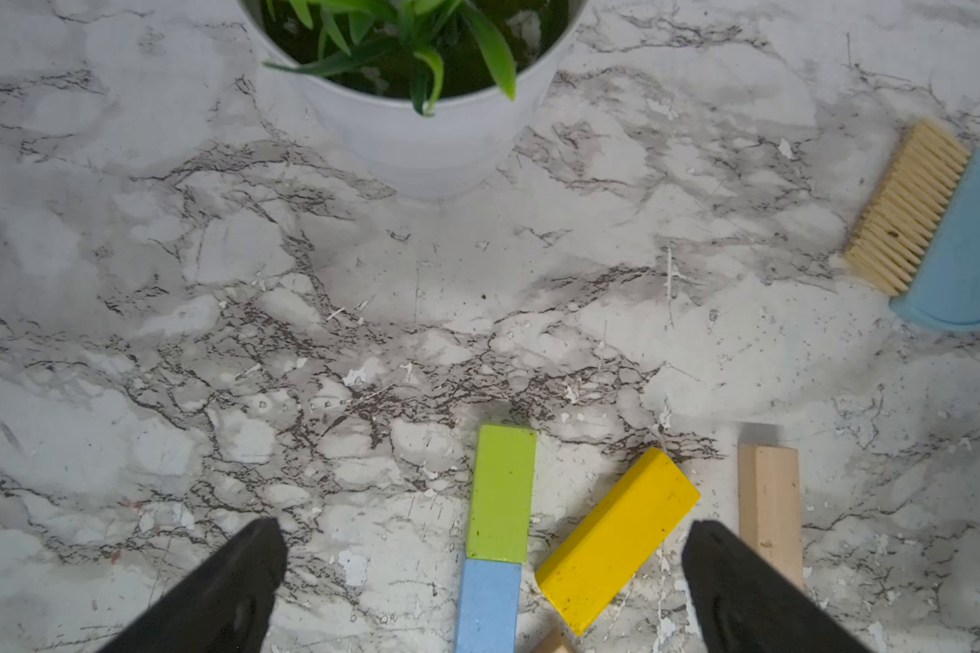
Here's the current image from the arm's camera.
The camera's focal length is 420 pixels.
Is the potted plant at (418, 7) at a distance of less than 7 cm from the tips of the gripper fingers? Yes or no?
no
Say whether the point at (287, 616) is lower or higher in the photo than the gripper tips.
lower
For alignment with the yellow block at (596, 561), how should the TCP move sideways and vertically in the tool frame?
right by 5.8 cm and down by 11.6 cm
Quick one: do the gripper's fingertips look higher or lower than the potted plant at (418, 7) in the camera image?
lower
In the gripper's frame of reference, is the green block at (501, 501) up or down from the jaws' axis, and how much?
down by 9.2 cm
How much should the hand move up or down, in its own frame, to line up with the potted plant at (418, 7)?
up by 10.1 cm
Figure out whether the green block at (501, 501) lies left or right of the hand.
right
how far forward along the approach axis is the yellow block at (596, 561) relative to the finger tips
roughly 7.0 cm
